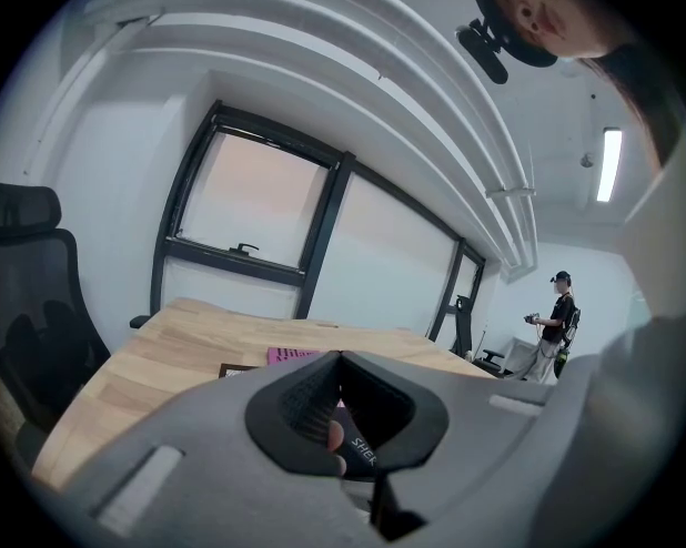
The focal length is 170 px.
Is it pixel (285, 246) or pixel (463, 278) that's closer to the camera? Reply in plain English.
Pixel (285, 246) is closer to the camera.
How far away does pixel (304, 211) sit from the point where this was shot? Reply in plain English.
Estimated at 1.03 meters.
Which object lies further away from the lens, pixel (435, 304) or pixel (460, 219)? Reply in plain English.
Pixel (435, 304), by depth.
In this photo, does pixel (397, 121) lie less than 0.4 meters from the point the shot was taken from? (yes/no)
No.
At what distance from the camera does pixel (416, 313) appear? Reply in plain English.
Estimated at 1.72 meters.
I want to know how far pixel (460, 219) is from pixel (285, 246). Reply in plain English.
Roughly 1.59 meters.
